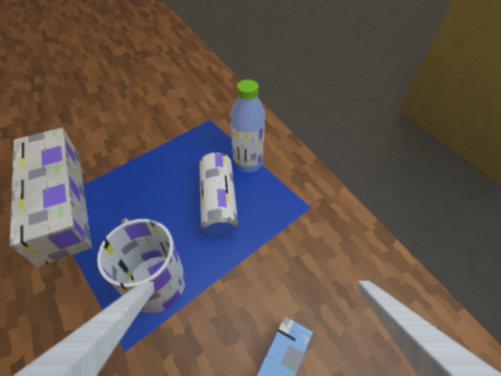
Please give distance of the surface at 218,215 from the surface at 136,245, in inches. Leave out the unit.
4.5
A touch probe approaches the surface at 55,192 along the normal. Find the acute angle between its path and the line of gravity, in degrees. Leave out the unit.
0
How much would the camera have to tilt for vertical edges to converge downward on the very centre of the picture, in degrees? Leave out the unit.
38
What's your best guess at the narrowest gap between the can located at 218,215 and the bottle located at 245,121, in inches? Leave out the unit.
0.5
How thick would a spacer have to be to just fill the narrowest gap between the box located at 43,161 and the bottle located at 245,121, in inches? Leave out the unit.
10.0
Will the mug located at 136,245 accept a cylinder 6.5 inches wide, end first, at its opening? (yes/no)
no
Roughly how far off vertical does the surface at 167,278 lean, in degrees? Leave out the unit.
1
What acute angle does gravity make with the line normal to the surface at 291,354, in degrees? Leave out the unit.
0
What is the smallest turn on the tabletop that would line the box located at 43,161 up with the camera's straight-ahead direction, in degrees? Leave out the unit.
24
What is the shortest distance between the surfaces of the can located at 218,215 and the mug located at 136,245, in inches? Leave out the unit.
2.0
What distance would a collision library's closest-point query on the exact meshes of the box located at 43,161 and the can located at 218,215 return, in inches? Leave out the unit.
6.4
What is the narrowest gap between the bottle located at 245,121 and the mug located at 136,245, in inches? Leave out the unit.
7.5
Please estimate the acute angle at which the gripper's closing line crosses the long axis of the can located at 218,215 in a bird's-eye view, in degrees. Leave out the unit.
83
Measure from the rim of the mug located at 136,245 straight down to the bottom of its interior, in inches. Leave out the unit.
3.7
